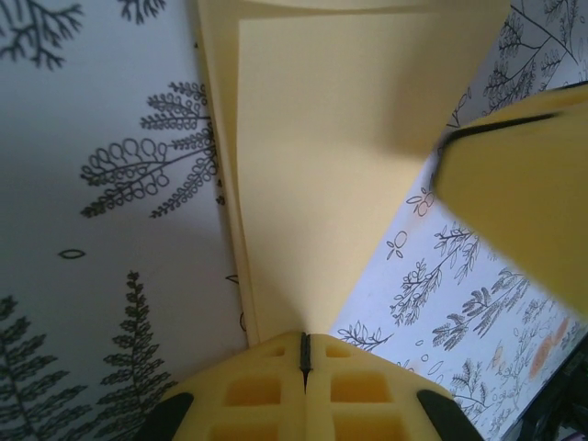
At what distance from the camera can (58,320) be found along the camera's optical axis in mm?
57

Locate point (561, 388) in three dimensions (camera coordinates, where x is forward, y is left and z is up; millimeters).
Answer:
(333, -249, -157)

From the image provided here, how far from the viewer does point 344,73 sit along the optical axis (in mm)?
78

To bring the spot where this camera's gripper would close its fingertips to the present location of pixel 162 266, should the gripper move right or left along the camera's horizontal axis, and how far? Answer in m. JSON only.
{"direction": "left", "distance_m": 0.026}

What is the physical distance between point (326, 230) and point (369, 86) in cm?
3.6

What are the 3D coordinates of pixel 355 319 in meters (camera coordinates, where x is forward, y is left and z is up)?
(0.107, -0.017, -0.029)

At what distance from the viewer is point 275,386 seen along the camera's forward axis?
69 millimetres

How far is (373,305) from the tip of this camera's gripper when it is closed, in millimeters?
29

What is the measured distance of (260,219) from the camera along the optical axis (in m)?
0.075

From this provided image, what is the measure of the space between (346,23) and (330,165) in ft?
0.099

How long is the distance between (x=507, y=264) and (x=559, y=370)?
10.16 inches

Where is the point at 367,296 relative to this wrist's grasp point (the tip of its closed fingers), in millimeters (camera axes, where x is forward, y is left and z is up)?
(14, -20, 12)

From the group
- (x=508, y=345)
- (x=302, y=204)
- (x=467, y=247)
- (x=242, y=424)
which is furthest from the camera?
(x=508, y=345)

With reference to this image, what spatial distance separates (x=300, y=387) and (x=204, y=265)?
0.029 m

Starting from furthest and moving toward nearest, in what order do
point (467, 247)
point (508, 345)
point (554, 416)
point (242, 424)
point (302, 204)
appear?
point (554, 416), point (508, 345), point (467, 247), point (302, 204), point (242, 424)

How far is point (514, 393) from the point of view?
0.850 feet

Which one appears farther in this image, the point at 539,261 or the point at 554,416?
the point at 554,416

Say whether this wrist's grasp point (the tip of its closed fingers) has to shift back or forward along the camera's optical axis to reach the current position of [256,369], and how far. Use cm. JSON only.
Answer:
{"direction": "back", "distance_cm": 2.2}

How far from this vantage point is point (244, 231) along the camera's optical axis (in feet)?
0.242

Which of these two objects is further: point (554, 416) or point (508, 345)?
point (554, 416)

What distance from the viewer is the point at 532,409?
0.309 metres

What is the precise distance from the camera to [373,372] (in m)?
0.070

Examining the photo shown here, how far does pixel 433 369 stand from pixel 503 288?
0.199ft

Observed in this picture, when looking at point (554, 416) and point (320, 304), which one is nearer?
point (320, 304)

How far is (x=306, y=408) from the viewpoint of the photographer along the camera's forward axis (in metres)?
0.059

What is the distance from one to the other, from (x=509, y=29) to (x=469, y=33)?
0.025 m

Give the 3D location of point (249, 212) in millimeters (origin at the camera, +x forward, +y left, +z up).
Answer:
(73, 10, 2)
